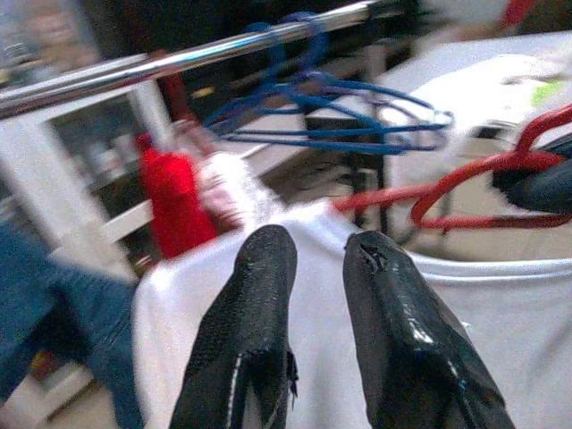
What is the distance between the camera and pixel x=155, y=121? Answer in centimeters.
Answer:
100.0 centimeters
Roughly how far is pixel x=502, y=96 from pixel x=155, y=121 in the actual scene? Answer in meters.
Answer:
0.839 meters
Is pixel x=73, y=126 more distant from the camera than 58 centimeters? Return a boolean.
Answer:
true
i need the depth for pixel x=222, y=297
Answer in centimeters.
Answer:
7.0 centimeters
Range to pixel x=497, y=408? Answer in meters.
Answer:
0.059 meters
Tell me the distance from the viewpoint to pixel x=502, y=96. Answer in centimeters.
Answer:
65.1 centimeters
